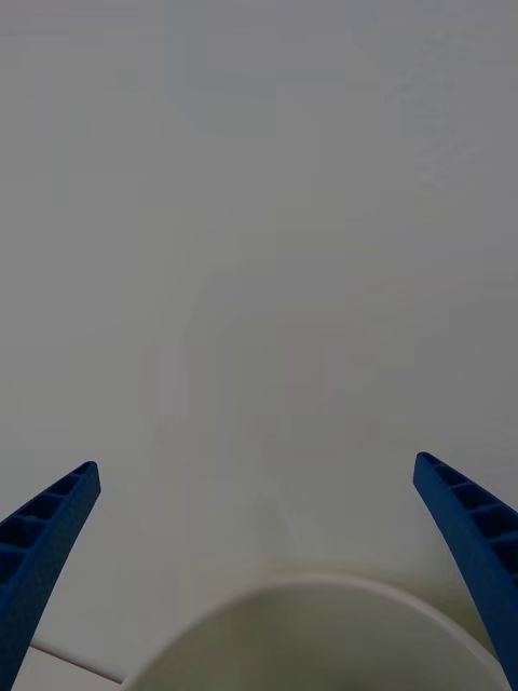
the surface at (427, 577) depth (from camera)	0.21 meters
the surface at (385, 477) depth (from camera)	0.21 meters
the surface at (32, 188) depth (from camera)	0.30 meters
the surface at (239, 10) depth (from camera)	0.24 meters
